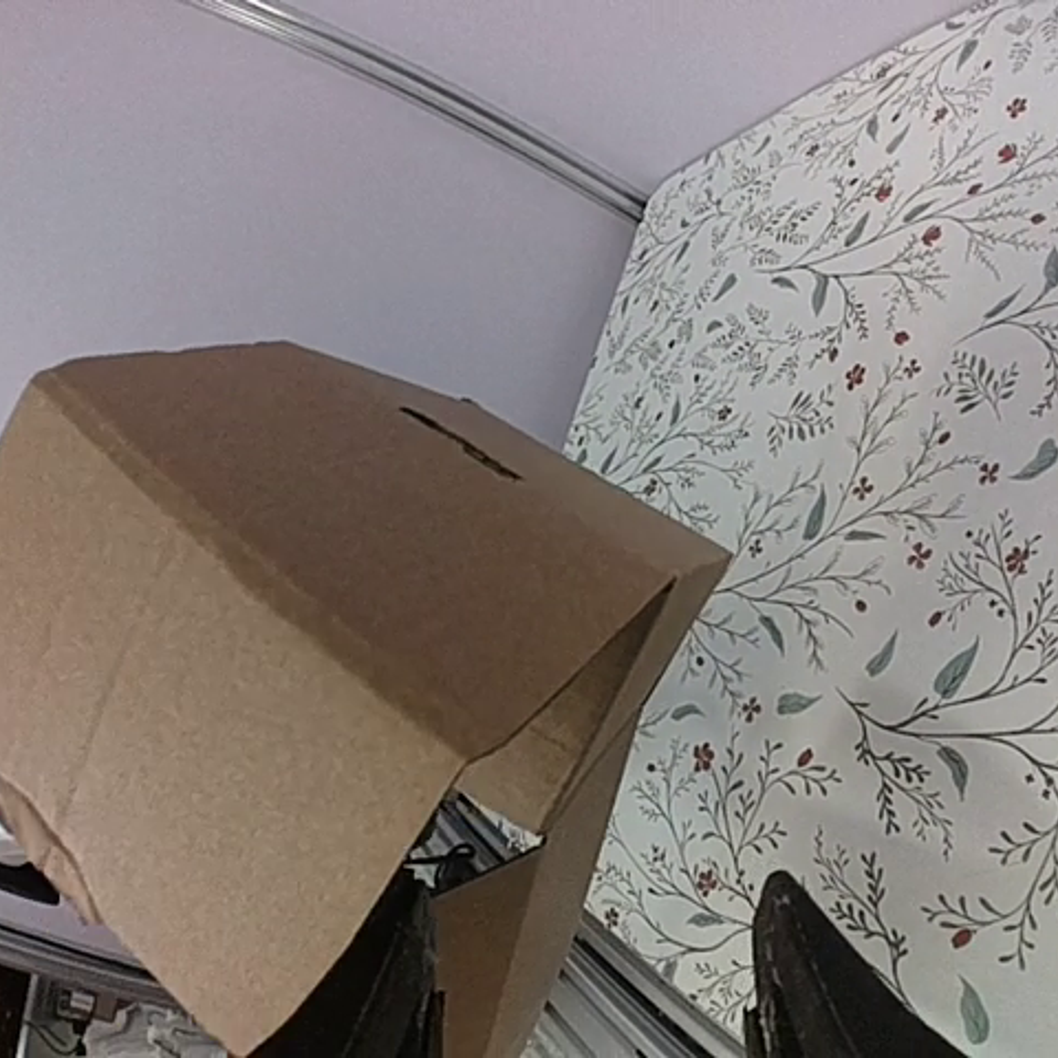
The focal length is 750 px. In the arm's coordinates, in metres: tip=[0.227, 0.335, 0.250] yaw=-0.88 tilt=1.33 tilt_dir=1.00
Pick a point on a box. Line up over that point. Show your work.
Box: at (274, 596)
Going straight down, the gripper lands at: (591, 911)
Error right in the image ≈ 0.007 m (measured parallel to the ground, though from here the point appears left of the landing spot)
Error up in the image ≈ 0.026 m
Image right, in the arm's axes = (cos(yaw), sin(yaw)) = (cos(-0.88), sin(-0.88)) = (0.637, -0.771)
Image up, in the arm's axes = (-sin(yaw), cos(yaw)) = (0.771, 0.637)
Move = error right × image right + error up × image up = 0.007 × (0.637, -0.771) + 0.026 × (0.771, 0.637) = (0.025, 0.011) m
Goal = tip + move = (0.227, 0.335) + (0.025, 0.011) = (0.252, 0.346) m
Length of the move = √(0.025² + 0.011²) = 0.027 m
Lined up before moving (within 0.02 m)? 0.027 ≥ 0.02, so no
